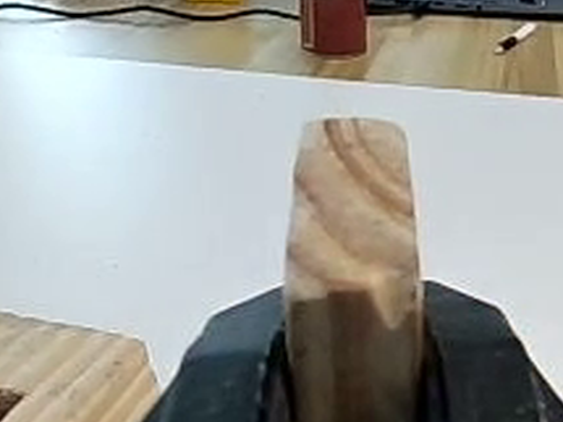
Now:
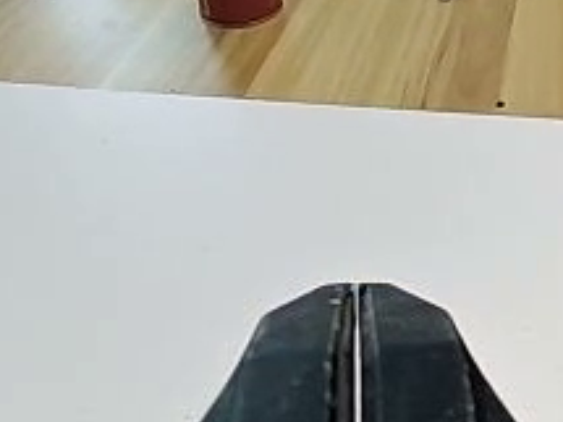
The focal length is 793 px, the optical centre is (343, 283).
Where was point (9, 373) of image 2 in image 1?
[236, 205]
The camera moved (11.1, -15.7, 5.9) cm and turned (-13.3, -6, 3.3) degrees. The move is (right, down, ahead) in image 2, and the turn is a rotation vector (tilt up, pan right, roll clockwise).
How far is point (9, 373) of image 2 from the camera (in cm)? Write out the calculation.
In image 1: (236, 205)
Lens distortion: small
Corrected for the turn = (236, 205) rotated by (13.3, 6, -3.3) degrees = (307, 17)
Disparity in y = 17 − 373 = -356 px
Pixels from centre = 17 − 283 = -266 px
Depth = (focal length × move down − pixels from centre × move ahead) / disparity = (793 × (-15.7) − (-266) × 5.9) / (-356) = (-12450.1 − (-1569.4)) / (-356) = -10880.7 / (-356) = 30.6 cm
